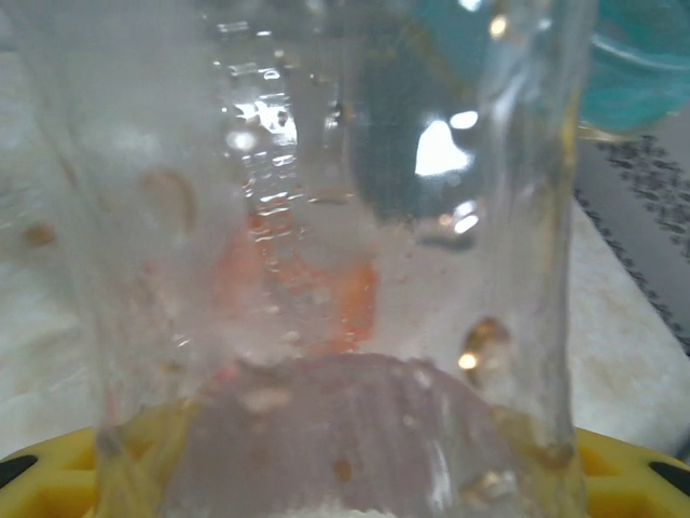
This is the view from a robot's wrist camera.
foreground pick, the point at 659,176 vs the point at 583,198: The point at 659,176
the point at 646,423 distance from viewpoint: 512 millimetres
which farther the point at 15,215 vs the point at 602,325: The point at 602,325
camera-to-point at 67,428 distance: 325 millimetres
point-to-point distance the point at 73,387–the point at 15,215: 170 millimetres
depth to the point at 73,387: 338 millimetres
